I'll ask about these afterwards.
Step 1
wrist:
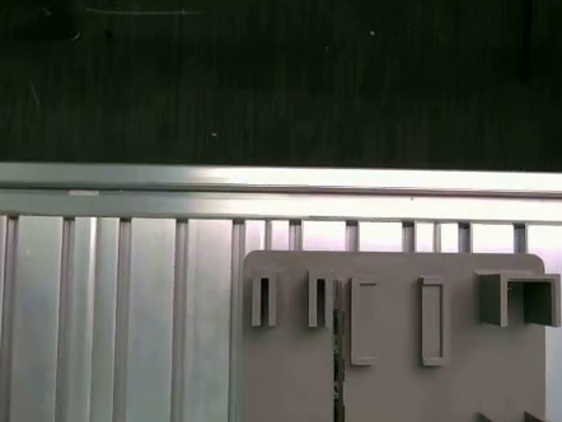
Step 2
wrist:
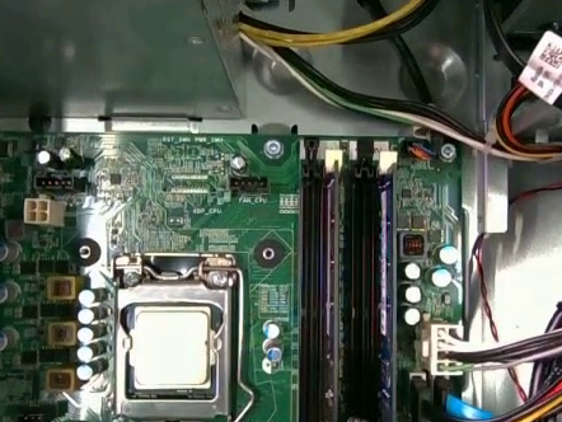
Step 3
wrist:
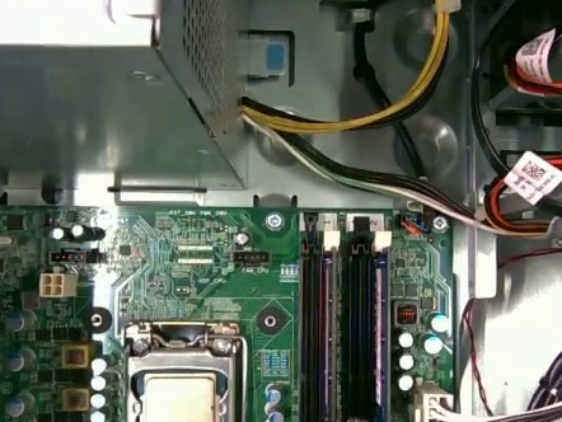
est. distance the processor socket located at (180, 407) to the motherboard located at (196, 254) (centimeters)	6.5
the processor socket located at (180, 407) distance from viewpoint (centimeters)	20.8
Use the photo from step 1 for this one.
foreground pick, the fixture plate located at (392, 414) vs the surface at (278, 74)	fixture plate located at (392, 414)
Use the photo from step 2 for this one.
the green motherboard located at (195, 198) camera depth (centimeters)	21.1
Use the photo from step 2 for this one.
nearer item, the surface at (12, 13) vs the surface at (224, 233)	surface at (12, 13)
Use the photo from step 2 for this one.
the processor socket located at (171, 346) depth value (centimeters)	19.8
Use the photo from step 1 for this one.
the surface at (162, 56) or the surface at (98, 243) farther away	surface at (162, 56)
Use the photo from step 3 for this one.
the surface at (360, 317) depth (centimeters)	20.7
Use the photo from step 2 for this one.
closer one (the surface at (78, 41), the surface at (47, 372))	surface at (78, 41)
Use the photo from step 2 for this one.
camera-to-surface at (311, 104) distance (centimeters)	22.3
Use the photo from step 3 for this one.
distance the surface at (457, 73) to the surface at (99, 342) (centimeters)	20.2
